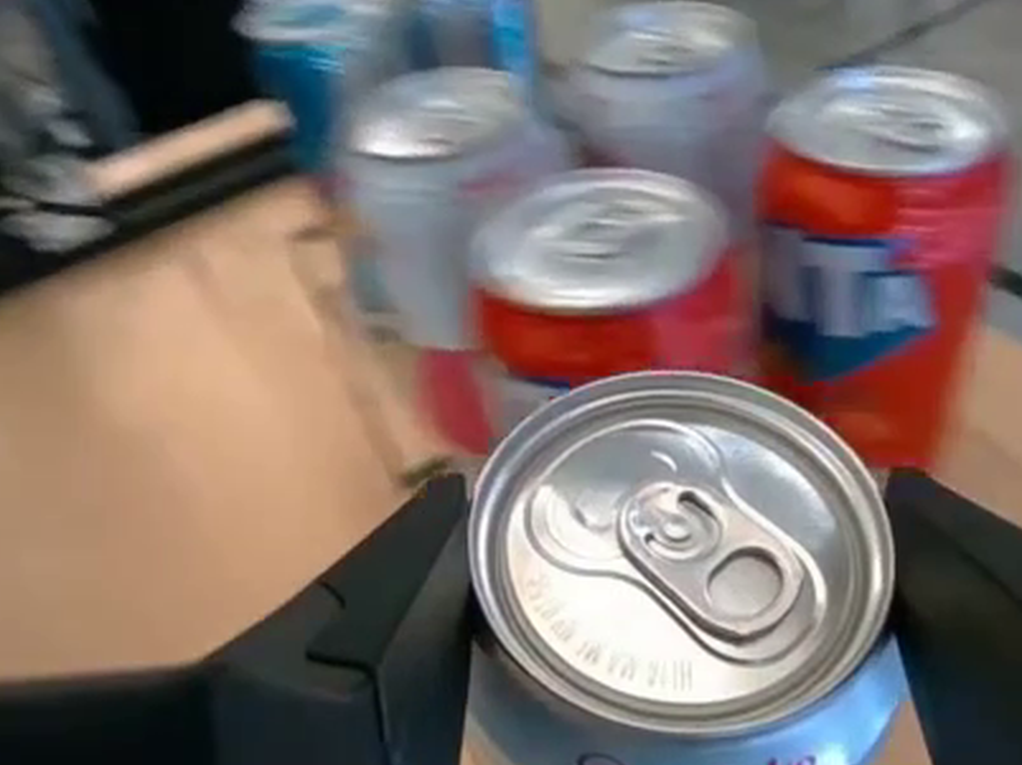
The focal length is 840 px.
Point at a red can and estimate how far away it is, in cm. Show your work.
Pixel: (616, 296)
Endpoints: (477, 319), (738, 252)
Size in the image = √((738 - 477)² + (319 - 252)²) = 269 px
Actual size ≈ 6.5 cm
Distance from the camera = focal length · actual size / size in the image = 840 · 6.5 / 269 = 20.3 cm
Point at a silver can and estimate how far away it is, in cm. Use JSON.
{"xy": [451, 146], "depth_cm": 23.3}
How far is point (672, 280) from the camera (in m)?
0.189
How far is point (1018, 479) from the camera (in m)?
0.444
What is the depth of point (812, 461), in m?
0.104
